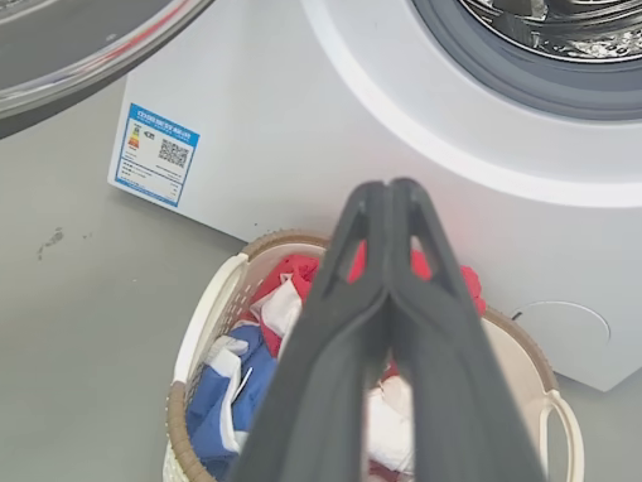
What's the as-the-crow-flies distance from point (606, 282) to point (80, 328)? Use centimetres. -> The distance is about 49 centimetres.
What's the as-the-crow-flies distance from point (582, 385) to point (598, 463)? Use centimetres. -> The distance is about 9 centimetres.
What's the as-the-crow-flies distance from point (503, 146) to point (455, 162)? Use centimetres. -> The distance is about 4 centimetres.
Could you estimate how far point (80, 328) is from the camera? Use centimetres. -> 60 centimetres.
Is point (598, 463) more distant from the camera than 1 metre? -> nope
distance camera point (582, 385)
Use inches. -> I'd estimate 29 inches.
